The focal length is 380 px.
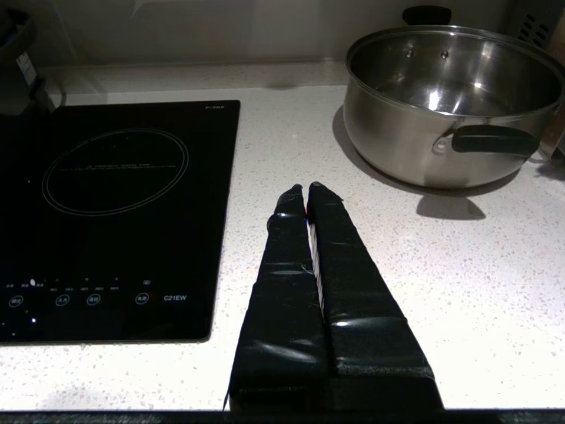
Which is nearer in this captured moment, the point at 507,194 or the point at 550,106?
the point at 550,106

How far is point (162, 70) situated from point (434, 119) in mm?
476

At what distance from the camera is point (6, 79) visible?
0.466m

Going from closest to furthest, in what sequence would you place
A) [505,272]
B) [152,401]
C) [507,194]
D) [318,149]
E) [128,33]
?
[152,401] < [505,272] < [507,194] < [318,149] < [128,33]

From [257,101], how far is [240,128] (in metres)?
0.080

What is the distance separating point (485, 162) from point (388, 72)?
211mm

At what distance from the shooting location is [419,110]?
0.382 meters

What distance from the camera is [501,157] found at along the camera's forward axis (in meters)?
0.406

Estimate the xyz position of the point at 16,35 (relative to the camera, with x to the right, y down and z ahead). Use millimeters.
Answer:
(-340, -227, 482)

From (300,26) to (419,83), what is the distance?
0.212 meters

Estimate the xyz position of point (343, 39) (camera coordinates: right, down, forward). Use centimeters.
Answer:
(10.1, -28.3, 62.6)

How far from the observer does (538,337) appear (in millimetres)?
325

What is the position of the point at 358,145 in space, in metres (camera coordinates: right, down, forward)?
(0.097, -0.083, 0.481)

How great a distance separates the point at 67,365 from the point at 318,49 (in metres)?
0.569

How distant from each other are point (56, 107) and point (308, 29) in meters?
0.432

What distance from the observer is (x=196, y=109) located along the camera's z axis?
0.608 metres

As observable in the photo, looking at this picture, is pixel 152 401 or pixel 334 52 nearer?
pixel 152 401

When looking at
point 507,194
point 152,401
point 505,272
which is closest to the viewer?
point 152,401

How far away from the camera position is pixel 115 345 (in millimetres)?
328

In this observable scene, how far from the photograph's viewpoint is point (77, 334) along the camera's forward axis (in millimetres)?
333

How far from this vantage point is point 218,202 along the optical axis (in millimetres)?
453

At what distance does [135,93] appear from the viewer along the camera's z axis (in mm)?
653

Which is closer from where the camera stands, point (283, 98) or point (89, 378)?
point (89, 378)
